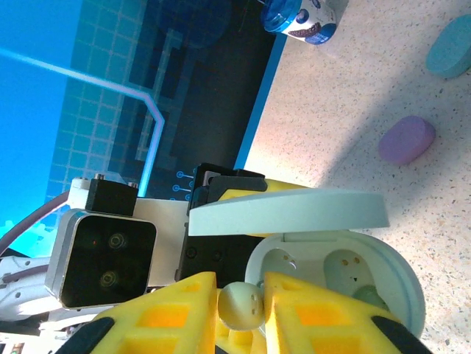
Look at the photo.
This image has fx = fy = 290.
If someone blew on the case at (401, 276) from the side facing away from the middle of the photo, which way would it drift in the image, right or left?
Left
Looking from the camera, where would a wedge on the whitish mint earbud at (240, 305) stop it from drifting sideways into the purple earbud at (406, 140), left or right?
Right
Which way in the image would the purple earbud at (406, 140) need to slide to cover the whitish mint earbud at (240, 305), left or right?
Left
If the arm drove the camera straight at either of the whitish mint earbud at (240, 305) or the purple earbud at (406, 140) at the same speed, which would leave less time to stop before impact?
The whitish mint earbud
